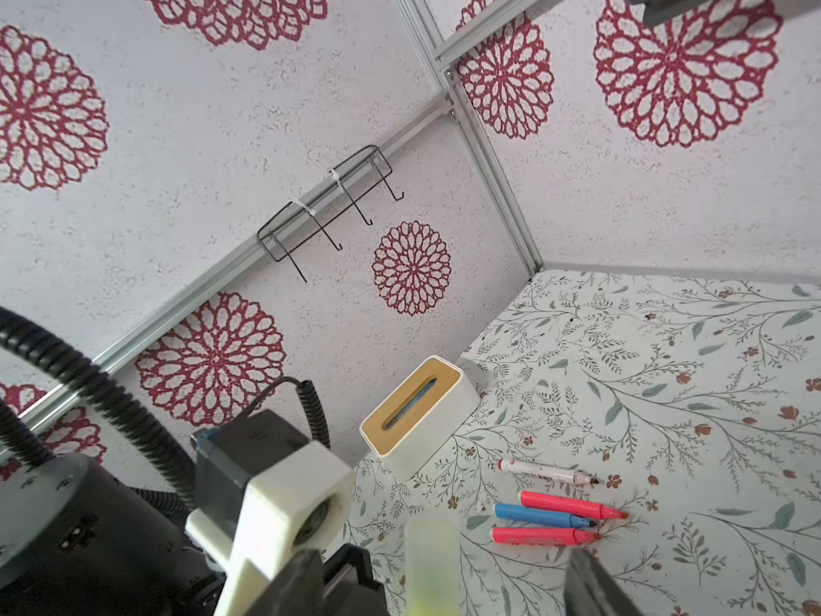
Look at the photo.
The distance from the gripper fingertips to the white pen seen at [546, 471] is what in inches? Leave out the unit. -> 16.4
displacement to the translucent pen cap, fingertip origin, gripper axes
Report lengths in inches. Leave out the unit. Count left and up and forward as positive. -> (0.1, -0.6, 0.4)
How far sideways must you move the gripper to be aligned with the red pen seen at [570, 506] in inches? Leave out the unit. Use signs: + is left. -> -5.5
how much further does the gripper need to advance to be level with the pink pen seen at [541, 536]
Report lengths in inches. Leave out the unit. -> 9.1
Which way is the pink pen seen at [541, 536], left or right of the gripper jaws? -> right
